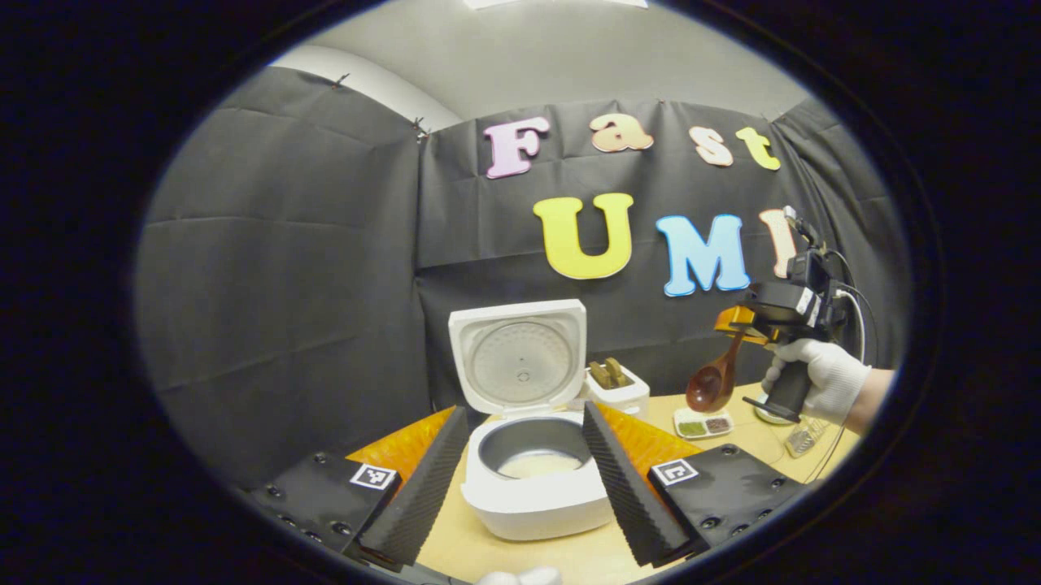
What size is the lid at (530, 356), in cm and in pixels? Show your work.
Real size: about 25.6 cm
Edge pixels: (455, 363), (585, 352)
Size in the image = sqrt((585 - 455)^2 + (363 - 352)^2) = 130 px
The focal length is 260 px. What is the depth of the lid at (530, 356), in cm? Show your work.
Depth = focal length * real size / size in the image = 260 * 25.6 / 130 = 51.2 cm
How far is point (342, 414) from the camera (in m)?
0.598
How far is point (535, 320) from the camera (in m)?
0.463
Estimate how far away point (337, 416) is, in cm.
57.6
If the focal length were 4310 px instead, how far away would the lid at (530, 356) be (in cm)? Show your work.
Depth = focal length * real size / size in the image = 4310 * 25.6 / 130 = 848.7 cm
